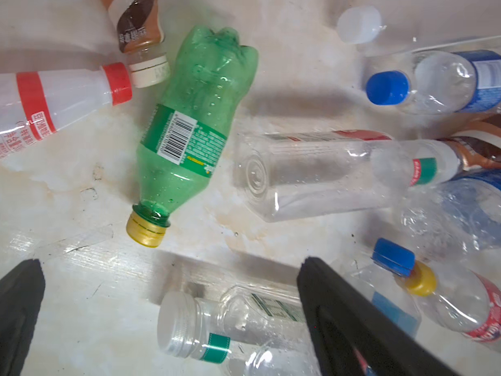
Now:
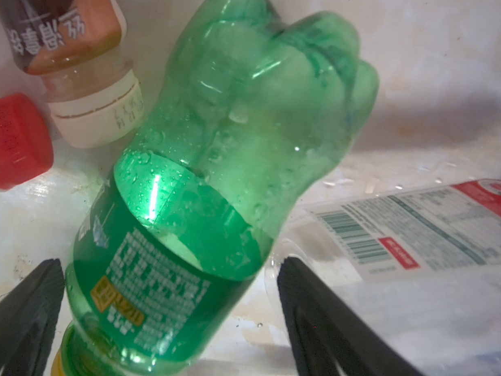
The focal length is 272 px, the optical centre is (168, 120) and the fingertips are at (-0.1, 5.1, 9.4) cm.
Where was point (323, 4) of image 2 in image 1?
[254, 39]
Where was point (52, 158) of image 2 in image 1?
[131, 92]
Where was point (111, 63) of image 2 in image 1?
[156, 49]
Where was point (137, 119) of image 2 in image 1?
[165, 77]
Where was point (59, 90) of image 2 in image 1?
[135, 59]
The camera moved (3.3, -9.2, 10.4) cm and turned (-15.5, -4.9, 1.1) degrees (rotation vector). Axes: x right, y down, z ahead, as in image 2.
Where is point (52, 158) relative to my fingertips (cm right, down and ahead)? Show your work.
Match in image 1: (131, 92)
Lens distortion: small
Without the rotation = (131, 92) rotated by (15.5, 4.9, -1.1) degrees = (152, 15)
Parallax in y = 15 - 158 = -143 px
Pixels from centre = 15 - 120 = -105 px
Depth = (focal length * move down - pixels from centre * move ahead) / parallax = (272 * (-9.2) - (-105) * 10.4) / (-143) = (-2502.4 - (-1092)) / (-143) = -1410.4 / (-143) = 9.9 cm
Right of the camera = (x - centre x) * depth / focal length = (52 - 168) * 9.9 / 272 = -4.2 cm
Down from the camera = (y - centre y) * depth / focal length = (158 - 120) * 9.9 / 272 = 1.4 cm
Offset = (right, down, depth) - fingertips = (-4.2, 1.4, 9.9) - (-0.1, 5.1, 9.4) = (-4.1, -3.7, 0.5) cm
If I closed now, would that point be between the fingertips? no
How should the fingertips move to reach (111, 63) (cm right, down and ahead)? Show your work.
Match in image 1: (156, 49)
Lens distortion: small
Without the rotation = (156, 49) rotated by (15.5, 4.9, -1.1) degrees = (177, -38)
Parallax in y = -38 - 63 = -101 px
Pixels from centre = -38 - 120 = -158 px
Depth = (focal length * move down - pixels from centre * move ahead) / parallax = (272 * (-9.2) - (-158) * 10.4) / (-101) = (-2502.4 - (-1643.2)) / (-101) = -859.2 / (-101) = 8.5 cm
Right of the camera = (x - centre x) * depth / focal length = (111 - 168) * 8.5 / 272 = -1.8 cm
Down from the camera = (y - centre y) * depth / focal length = (63 - 120) * 8.5 / 272 = -1.8 cm
Offset = (right, down, depth) - fingertips = (-1.8, -1.8, 8.5) - (-0.1, 5.1, 9.4) = (-1.7, -6.9, -0.9) cm
If I closed now, would that point be between the fingertips? no
